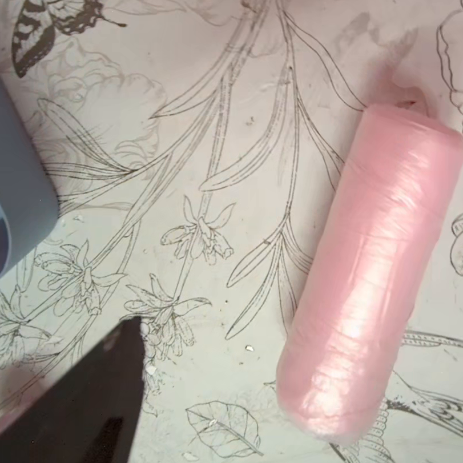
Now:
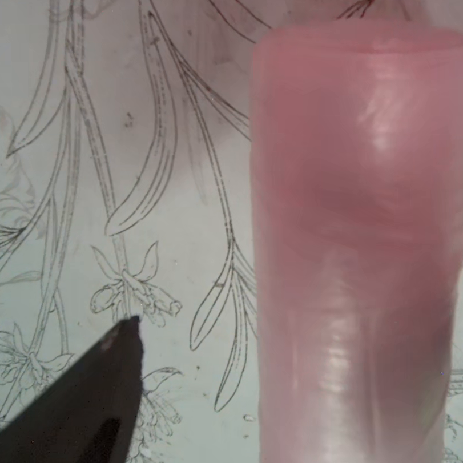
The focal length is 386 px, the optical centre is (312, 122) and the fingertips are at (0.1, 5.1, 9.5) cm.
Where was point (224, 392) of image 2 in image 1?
[238, 324]
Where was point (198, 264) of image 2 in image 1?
[257, 225]
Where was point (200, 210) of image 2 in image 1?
[274, 189]
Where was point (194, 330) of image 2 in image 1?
[235, 272]
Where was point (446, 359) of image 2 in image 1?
[407, 319]
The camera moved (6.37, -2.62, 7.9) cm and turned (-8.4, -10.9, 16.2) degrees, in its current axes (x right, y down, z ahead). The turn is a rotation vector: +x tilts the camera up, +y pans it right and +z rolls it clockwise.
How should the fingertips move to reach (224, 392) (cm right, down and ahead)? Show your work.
Same point in image 1: (238, 324)
Lens distortion: small
With the camera's turn undone = (238, 324) rotated by (8.4, 10.9, -16.2) degrees = (361, 258)
Disparity in x = 361 - 224 = 137 px
Pixels from centre = 361 - 312 = 49 px
Depth = (focal length × move right - pixels from centre × move ahead) / disparity = (386 × 6.37 - 49 × 7.9) / 137 = (2458.82 - 387.1) / 137 = 2071.72 / 137 = 15.1 cm
Right of the camera ≈ -3.5 cm
Down from the camera ≈ 9.9 cm
Offset = (right, down, depth) - fingertips = (-3.5, 9.9, 15.1) - (0.1, 5.1, 9.5) = (-3.6, 4.8, 5.6) cm
Would closing now pinch that exact spot? no
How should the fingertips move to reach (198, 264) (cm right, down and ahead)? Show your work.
Same point in image 1: (257, 225)
Lens distortion: small
With the camera's turn undone = (257, 225) rotated by (8.4, 10.9, -16.2) degrees = (353, 167)
Disparity in x = 353 - 198 = 155 px
Pixels from centre = 353 - 312 = 41 px
Depth = (focal length × move right - pixels from centre × move ahead) / disparity = (386 × 6.37 - 41 × 7.9) / 155 = (2458.82 - 323.9) / 155 = 2134.92 / 155 = 13.8 cm
Right of the camera ≈ -4.1 cm
Down from the camera ≈ 4.7 cm
Offset = (right, down, depth) - fingertips = (-4.1, 4.7, 13.8) - (0.1, 5.1, 9.5) = (-4.2, -0.4, 4.3) cm
Would closing now pinch that exact spot? no
